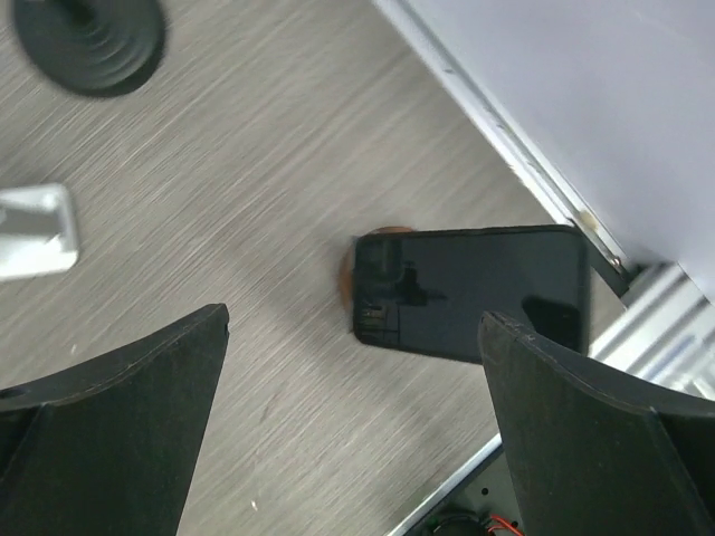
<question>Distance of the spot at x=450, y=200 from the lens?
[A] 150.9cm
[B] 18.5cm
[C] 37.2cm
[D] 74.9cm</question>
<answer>[C]</answer>
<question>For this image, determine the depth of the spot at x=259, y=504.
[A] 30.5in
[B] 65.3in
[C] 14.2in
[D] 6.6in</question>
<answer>[C]</answer>
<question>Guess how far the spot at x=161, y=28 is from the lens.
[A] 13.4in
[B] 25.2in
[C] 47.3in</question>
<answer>[A]</answer>
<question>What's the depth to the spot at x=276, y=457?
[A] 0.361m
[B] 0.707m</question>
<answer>[A]</answer>
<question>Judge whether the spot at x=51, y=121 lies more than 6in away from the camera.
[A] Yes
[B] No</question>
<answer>[A]</answer>
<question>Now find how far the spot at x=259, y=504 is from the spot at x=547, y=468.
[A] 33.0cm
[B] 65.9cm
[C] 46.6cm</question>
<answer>[A]</answer>
